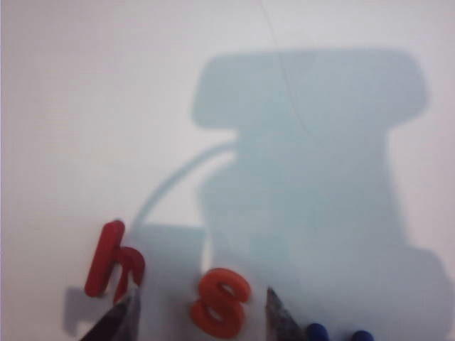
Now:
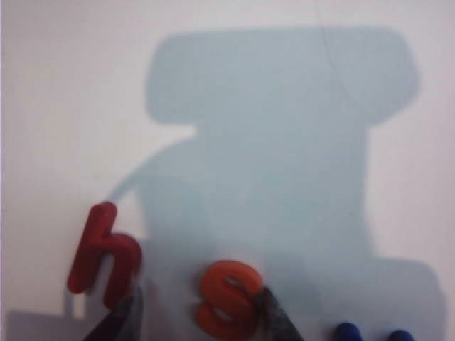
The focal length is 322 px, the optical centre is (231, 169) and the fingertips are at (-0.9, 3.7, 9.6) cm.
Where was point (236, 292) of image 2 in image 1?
[226, 295]
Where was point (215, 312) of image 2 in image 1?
[209, 313]
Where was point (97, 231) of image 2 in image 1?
[108, 245]
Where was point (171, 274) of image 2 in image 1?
[170, 281]
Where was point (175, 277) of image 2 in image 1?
[174, 283]
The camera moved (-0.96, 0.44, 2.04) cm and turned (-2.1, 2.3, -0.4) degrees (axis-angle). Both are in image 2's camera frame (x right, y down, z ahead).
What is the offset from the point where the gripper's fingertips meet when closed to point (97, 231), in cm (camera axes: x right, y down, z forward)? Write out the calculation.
Match in image 1: (108, 245)
Lens distortion: small
Without the rotation = (108, 245) rotated by (2.1, -2.3, 0.4) degrees = (94, 233)
Parallax in x = 94 - 97 = -3 px, too small to triangulate
Estimated depth ≈ 10.4 cm
Right of the camera = (x - centre x) × depth / focal length = (97 - 231) × 10.4 / 322 = -4.3 cm
Down from the camera = (y - centre y) × depth / focal length = (231 - 169) × 10.4 / 322 = 2.0 cm
From the fingertips = (right, down, depth) - fingertips = (-4.3, 2.0, 10.4) - (-0.9, 3.7, 9.6) = (-3.4, -1.7, 0.8) cm
Between the fingers? no
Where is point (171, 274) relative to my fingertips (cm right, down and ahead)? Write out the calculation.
Match in image 1: (170, 281)
Lens distortion: small
Without the rotation = (170, 281) rotated by (2.1, -2.3, 0.4) degrees = (157, 268)
Parallax in x = 157 - 171 = -14 px
Pixels from centre = 157 - 231 = -74 px
Depth = (focal length × move right - pixels from centre × move ahead) / parallax = (322 × (-0.96) - (-74) × 2.04) / (-14) = (-309.12 - (-150.96)) / (-14) = -158.16 / (-14) = 11.3 cm
Right of the camera = (x - centre x) × depth / focal length = (171 - 231) × 11.3 / 322 = -2.1 cm
Down from the camera = (y - centre y) × depth / focal length = (274 - 169) × 11.3 / 322 = 3.7 cm
From the fingertips = (right, down, depth) - fingertips = (-2.1, 3.7, 11.3) - (-0.9, 3.7, 9.6) = (-1.2, 0.0, 1.7) cm
Between the fingers? maybe
